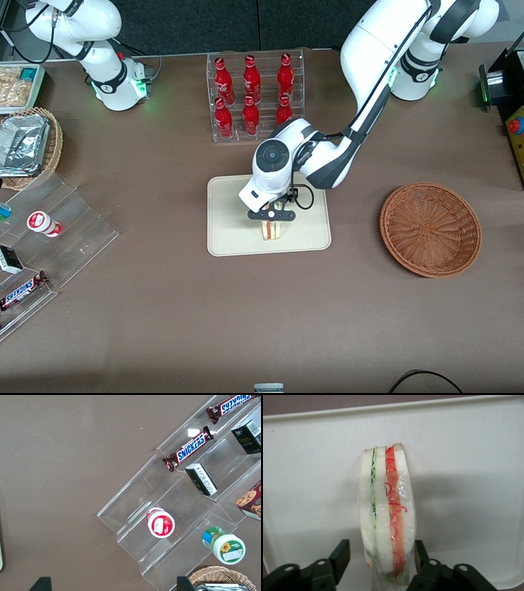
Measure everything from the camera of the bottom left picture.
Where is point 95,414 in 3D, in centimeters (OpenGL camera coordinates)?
(-9.0, 20.1, -57.5)

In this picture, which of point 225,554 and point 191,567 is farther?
point 191,567

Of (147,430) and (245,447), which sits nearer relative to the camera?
(245,447)

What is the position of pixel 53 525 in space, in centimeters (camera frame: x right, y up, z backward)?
(-21.0, -8.9, -59.8)

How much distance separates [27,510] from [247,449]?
21.98 inches

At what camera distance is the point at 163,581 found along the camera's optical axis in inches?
20.64

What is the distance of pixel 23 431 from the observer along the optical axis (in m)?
0.573

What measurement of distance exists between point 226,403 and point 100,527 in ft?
1.422

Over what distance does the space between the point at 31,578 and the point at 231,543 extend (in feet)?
1.801

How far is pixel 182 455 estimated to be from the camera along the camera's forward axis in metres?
0.505

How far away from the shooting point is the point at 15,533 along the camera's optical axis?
597 millimetres

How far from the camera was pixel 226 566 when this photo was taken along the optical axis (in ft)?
2.028

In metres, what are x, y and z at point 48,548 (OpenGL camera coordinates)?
(-0.226, -0.155, -0.603)

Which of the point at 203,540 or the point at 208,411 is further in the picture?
the point at 208,411

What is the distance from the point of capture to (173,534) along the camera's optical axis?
0.562 m

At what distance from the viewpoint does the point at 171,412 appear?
1.905ft

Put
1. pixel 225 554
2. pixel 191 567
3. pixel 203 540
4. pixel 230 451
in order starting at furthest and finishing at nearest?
pixel 230 451 > pixel 191 567 > pixel 203 540 > pixel 225 554

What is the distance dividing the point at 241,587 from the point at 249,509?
29.9cm

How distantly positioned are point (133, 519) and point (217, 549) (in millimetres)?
265

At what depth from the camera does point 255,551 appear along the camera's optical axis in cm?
61.9

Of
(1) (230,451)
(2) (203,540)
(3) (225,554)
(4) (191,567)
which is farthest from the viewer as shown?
(1) (230,451)

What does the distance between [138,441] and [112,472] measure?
0.346 feet

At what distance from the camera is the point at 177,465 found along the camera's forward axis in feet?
1.680
